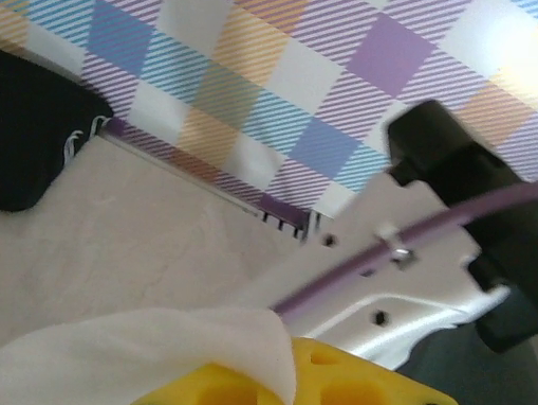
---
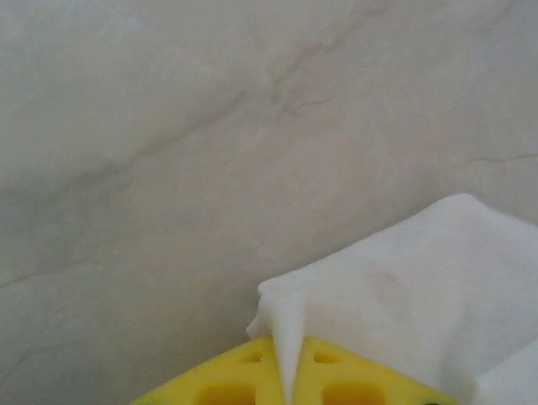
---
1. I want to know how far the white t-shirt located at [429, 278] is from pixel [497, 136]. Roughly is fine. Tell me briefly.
7 centimeters or so.
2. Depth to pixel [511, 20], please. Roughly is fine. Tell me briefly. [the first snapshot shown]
Roughly 50 centimeters.
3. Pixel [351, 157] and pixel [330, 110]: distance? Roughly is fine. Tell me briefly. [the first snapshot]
Just about 9 centimeters.
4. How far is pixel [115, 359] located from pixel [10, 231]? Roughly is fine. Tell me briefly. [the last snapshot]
I'd say 3 centimeters.
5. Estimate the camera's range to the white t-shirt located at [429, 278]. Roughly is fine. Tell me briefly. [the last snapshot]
I'd say 11 centimeters.
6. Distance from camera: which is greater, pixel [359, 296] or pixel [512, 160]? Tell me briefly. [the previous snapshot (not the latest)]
The more distant is pixel [512, 160].
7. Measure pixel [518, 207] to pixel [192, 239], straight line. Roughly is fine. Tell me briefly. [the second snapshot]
About 12 centimeters, straight-line.
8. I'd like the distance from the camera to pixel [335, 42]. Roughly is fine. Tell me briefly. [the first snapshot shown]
Around 56 centimeters.
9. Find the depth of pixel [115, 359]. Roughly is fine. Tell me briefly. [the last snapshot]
Approximately 9 centimeters.
